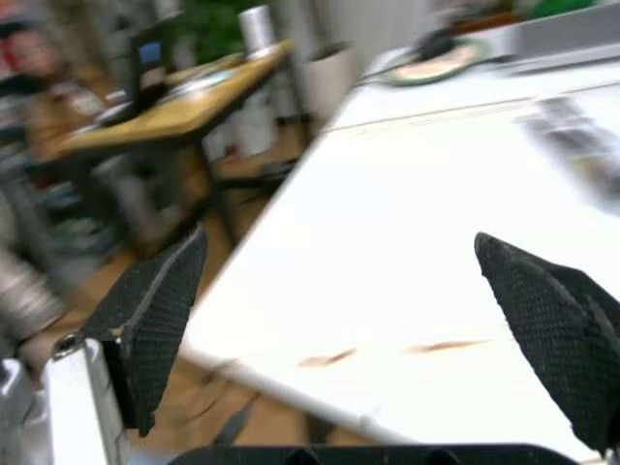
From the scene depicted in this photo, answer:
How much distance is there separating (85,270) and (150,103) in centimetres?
133.0

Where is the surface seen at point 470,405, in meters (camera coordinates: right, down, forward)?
(0.114, 0.094, 0.220)

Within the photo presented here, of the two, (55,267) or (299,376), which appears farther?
(55,267)

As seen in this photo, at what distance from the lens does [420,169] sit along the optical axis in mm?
435

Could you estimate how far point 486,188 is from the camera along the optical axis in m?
0.368

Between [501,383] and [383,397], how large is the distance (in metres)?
0.084

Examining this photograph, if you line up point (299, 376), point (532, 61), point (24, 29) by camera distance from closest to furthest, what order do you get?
point (299, 376) < point (532, 61) < point (24, 29)

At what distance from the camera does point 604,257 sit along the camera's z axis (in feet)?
0.869

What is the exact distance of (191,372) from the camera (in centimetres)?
136.7

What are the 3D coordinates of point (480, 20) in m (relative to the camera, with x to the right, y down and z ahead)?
(1.021, -0.921, 1.859)

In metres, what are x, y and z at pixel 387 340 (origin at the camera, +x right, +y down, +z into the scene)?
(0.068, 0.073, 0.273)

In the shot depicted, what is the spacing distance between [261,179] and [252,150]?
0.792 meters

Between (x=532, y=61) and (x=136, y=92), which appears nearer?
(x=532, y=61)

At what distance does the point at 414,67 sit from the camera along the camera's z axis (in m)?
0.707

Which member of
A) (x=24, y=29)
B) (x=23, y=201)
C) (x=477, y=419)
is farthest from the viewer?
(x=23, y=201)

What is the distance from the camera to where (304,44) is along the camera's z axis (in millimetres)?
2747

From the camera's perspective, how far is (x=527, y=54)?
53.8 cm

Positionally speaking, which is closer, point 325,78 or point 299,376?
point 299,376

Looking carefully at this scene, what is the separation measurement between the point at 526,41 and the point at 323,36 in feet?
6.684

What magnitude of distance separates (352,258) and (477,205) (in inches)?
5.79

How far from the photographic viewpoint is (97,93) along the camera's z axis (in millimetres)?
1939

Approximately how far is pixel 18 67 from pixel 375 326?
7.671ft

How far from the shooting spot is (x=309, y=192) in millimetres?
480
